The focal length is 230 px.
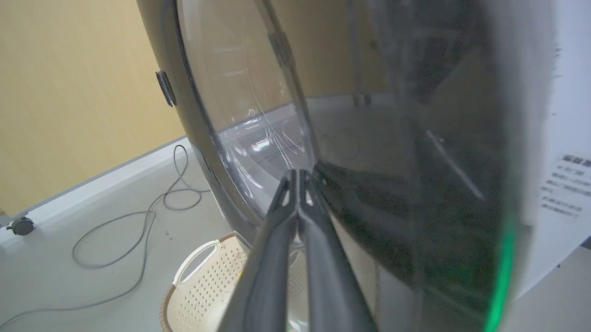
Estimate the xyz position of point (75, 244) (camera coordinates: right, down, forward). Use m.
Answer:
(-0.740, 0.271, 0.729)

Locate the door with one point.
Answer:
(193, 120)

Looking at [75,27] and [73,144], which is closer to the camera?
[75,27]

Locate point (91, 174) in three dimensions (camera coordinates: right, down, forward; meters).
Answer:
(-0.807, 0.038, 0.869)

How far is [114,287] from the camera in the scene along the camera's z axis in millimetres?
607

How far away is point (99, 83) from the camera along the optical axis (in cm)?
79.0

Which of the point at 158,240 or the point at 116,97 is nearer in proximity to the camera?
the point at 158,240

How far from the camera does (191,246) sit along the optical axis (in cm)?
69.3

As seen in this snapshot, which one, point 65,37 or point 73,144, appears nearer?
point 65,37

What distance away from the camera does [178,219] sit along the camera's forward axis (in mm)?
787

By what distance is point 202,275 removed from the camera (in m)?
0.491

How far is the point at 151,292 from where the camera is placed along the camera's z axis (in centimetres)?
59.0

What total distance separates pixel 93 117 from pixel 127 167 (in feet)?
0.798

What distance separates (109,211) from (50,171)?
239 mm

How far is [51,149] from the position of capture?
0.746 metres

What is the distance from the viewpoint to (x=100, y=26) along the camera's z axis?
2.410 ft

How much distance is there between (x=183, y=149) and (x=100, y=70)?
0.458 metres

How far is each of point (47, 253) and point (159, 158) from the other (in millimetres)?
513
